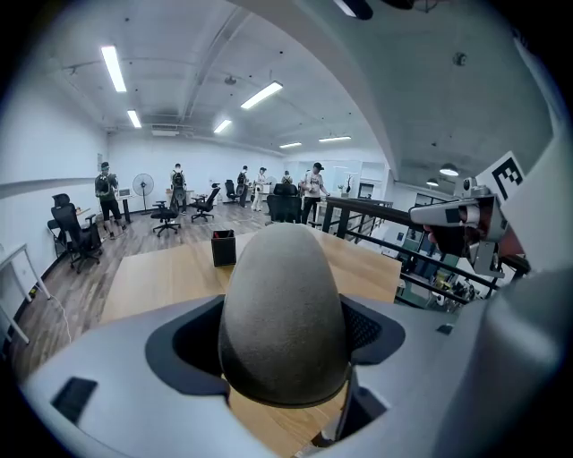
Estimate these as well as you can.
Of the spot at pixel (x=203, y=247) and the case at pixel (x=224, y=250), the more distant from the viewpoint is the spot at pixel (x=203, y=247).
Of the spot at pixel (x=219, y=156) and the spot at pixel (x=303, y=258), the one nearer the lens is the spot at pixel (x=303, y=258).
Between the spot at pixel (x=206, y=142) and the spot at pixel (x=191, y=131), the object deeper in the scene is the spot at pixel (x=206, y=142).
